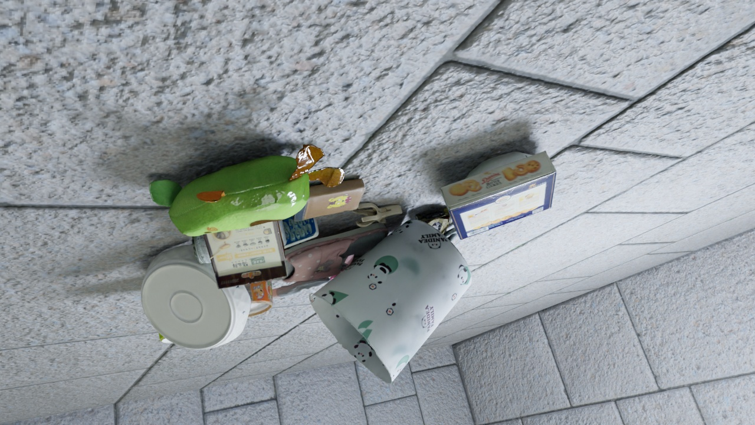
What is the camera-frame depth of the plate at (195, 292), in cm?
96.4
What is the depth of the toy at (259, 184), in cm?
72.0
